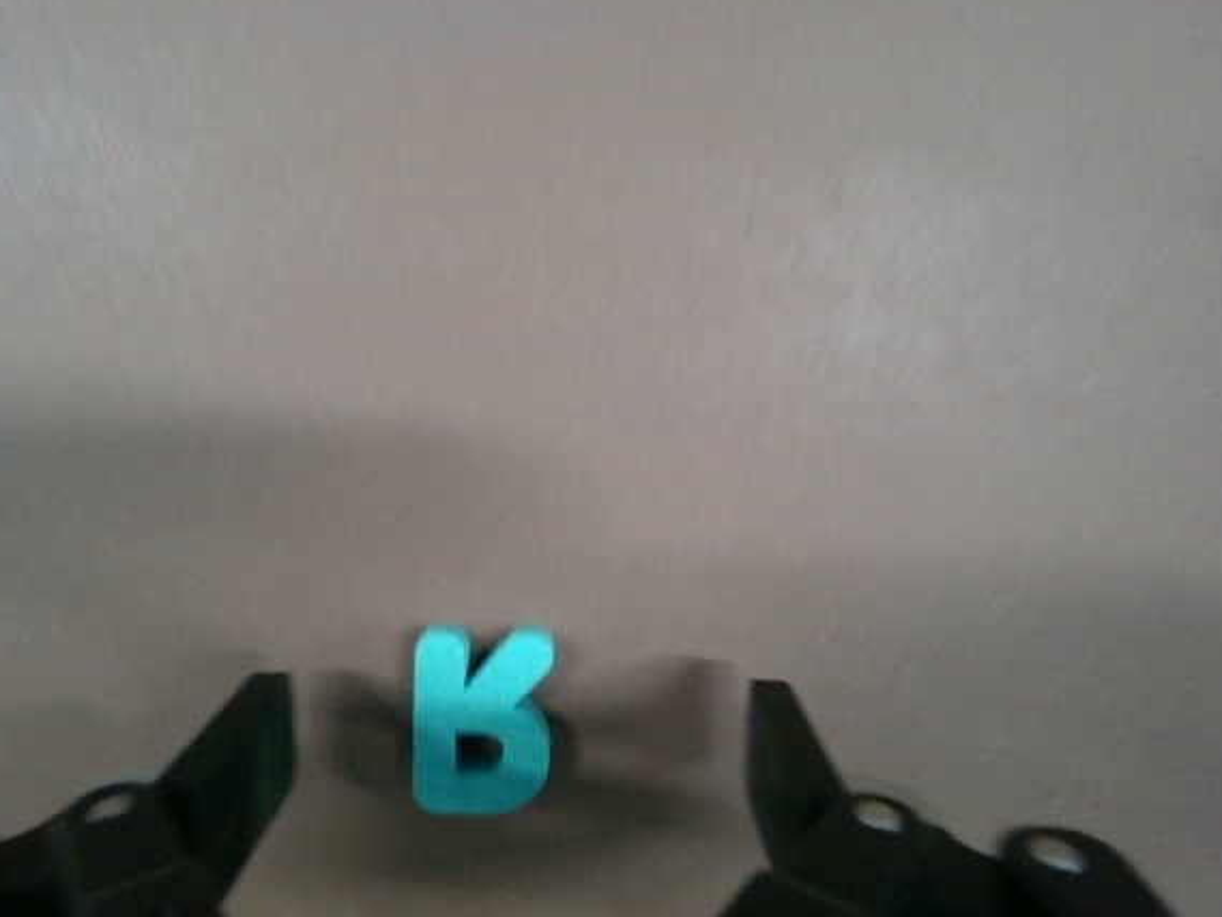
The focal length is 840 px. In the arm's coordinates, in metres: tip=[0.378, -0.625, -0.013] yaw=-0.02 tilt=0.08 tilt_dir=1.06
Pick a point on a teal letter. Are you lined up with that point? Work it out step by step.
Teal letter: pixel (479, 724)
Where the gripper would land: (521, 725)
Offset right in the image ~ -0.007 m
Offset up in the image ~ 0.004 m
Image right, in the arm's axes = (cos(yaw), sin(yaw)) = (cos(-0.02), sin(-0.02)) = (1.000, -0.020)
Image up, in the arm's axes = (-sin(yaw), cos(yaw)) = (0.020, 1.000)
Move = offset right * image right + offset up * image up = -0.007 * (1.000, -0.020) + 0.004 * (0.020, 1.000) = (-0.007, 0.004) m
New position = tip + move = (0.378, -0.625) + (-0.007, 0.004) = (0.371, -0.621) m
Distance to move = sqrt((-0.007)**2 + 0.004**2) = 0.008 m
Lined up (within 0.02 m)? 0.008 < 0.02, so yes
